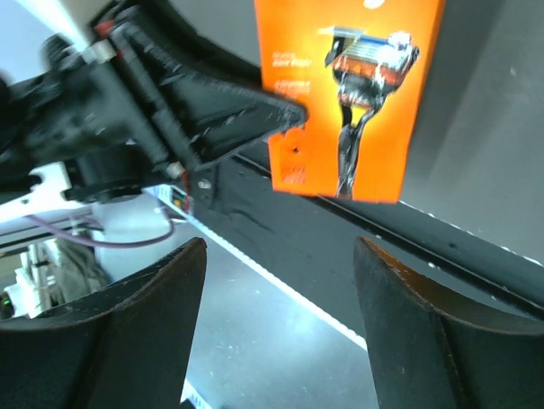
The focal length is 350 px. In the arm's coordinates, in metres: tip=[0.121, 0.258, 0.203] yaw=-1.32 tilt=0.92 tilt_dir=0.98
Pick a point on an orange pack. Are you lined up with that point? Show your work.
Orange pack: pixel (348, 41)
Spot straight below the gripper: (432, 180)
Error right in the image ~ -0.022 m
Error up in the image ~ 0.094 m
Image right, in the arm's axes = (cos(yaw), sin(yaw)) = (cos(-1.32), sin(-1.32)) = (0.248, -0.969)
Image up, in the arm's axes = (-sin(yaw), cos(yaw)) = (0.969, 0.248)
Move = error right * image right + error up * image up = -0.022 * (0.248, -0.969) + 0.094 * (0.969, 0.248) = (0.086, 0.045) m
New position = tip + move = (0.121, 0.258) + (0.086, 0.045) = (0.207, 0.303) m
Distance to move = sqrt(0.086**2 + 0.045**2) = 0.097 m
Lined up (within 0.02 m)? 0.097 >= 0.02, so no
